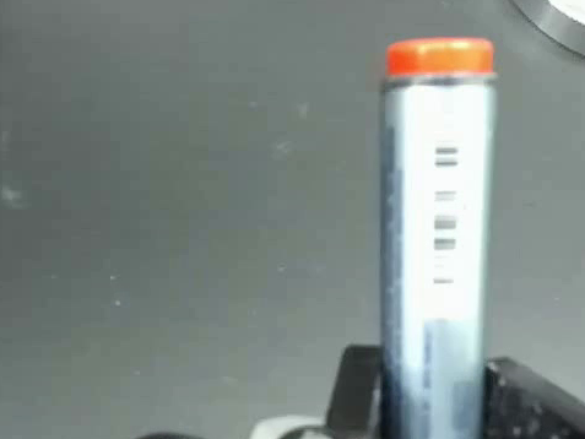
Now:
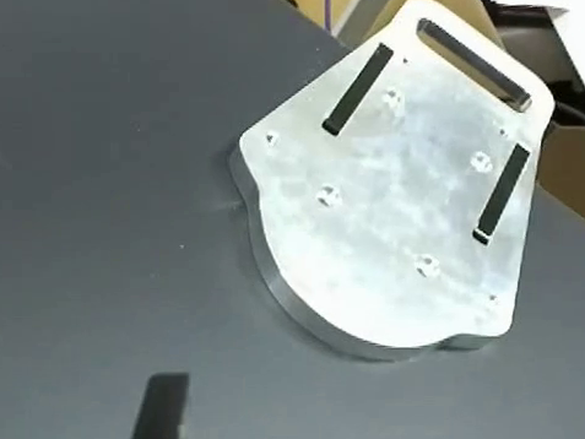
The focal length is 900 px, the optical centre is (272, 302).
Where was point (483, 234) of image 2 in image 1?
out of view
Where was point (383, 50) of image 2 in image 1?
out of view
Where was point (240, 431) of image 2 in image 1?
[546, 149]
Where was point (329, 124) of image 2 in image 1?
out of view
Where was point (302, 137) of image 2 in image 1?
out of view
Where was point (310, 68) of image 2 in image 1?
out of view
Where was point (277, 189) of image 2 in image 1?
out of view
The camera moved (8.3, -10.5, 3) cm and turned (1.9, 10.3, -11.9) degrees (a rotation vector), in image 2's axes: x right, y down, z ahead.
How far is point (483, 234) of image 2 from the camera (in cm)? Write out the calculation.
Same point in image 1: out of view, so can't triangulate
Depth ≈ 54.6 cm
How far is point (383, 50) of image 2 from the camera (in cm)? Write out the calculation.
Same point in image 1: out of view, so can't triangulate
Depth ≈ 58.4 cm
